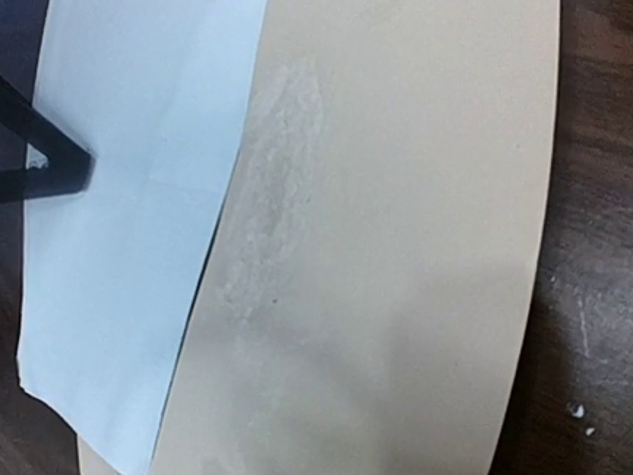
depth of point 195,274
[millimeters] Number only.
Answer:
142
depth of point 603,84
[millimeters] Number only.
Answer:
102
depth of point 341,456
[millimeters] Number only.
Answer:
112
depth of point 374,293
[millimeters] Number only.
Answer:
117
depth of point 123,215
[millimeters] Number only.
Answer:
159
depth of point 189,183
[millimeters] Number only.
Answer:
149
